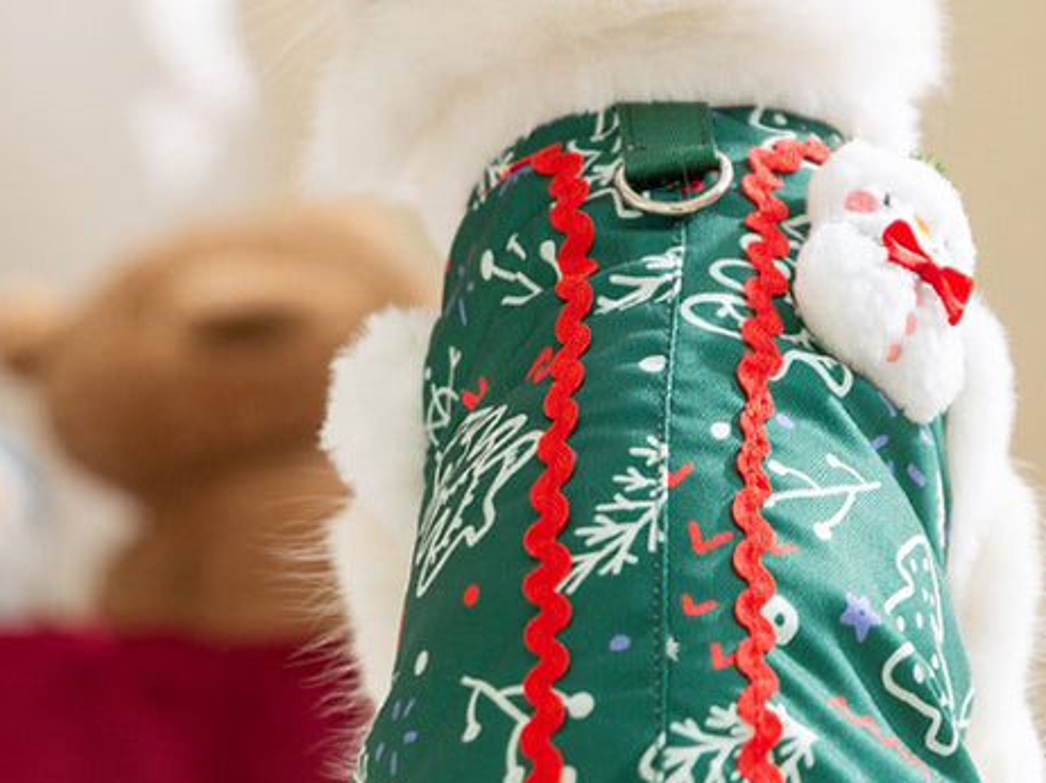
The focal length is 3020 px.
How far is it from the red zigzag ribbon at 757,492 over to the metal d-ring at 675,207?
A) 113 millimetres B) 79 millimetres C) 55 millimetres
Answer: B) 79 millimetres
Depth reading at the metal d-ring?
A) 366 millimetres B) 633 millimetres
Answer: B) 633 millimetres
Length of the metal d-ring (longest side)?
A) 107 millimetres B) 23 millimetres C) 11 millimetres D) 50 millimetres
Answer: B) 23 millimetres
